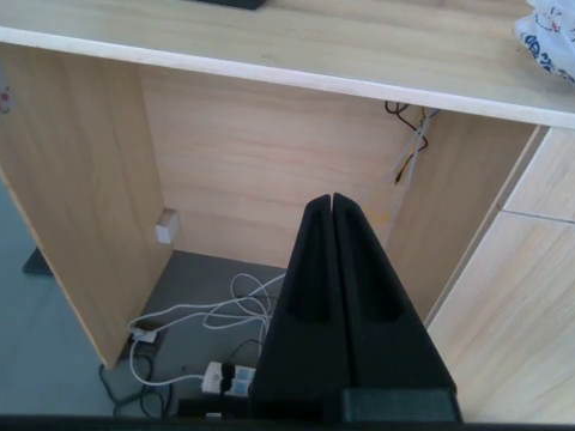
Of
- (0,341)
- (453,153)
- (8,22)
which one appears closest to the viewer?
(8,22)

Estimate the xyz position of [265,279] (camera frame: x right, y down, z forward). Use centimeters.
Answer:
(-7.6, 21.8, 134.2)

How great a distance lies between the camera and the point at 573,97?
44.4cm

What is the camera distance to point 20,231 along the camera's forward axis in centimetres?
143.8

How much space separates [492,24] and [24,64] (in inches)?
29.30

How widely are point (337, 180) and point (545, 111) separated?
0.703 meters

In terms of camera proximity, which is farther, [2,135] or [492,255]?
[2,135]

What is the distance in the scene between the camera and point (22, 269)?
134.7 centimetres

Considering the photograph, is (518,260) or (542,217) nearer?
(542,217)

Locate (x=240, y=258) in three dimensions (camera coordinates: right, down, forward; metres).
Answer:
(-0.166, 0.151, 1.395)

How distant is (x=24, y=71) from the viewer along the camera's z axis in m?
0.646

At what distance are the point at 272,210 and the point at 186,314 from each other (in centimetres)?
42.1

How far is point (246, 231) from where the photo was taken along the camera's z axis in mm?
1299

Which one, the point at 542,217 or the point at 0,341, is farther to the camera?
the point at 0,341

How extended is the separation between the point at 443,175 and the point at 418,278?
0.715 ft

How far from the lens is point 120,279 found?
107.4 centimetres

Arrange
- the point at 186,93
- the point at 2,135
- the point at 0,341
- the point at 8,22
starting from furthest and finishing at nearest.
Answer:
the point at 0,341, the point at 186,93, the point at 2,135, the point at 8,22

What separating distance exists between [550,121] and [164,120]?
898 millimetres

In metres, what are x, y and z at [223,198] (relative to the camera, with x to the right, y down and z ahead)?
(-0.194, -0.050, 1.215)

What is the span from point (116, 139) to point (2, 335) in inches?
29.24

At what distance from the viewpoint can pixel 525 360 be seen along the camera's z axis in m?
0.738

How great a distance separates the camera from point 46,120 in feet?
2.328

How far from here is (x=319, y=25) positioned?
1.787ft
